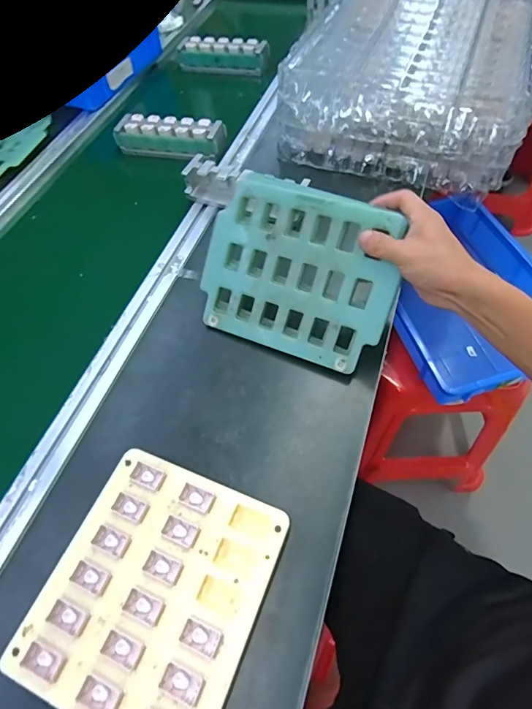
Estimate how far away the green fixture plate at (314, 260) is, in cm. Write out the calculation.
Opposite edges: (208, 246), (396, 301)
True size: about 22.7 cm
Apparent size = sqrt((396 - 208)^2 + (301 - 246)^2) = 196 px
Focal length: about 420 px
Distance from the camera = focal length * true size / apparent size = 420 * 22.7 / 196 = 48.6 cm
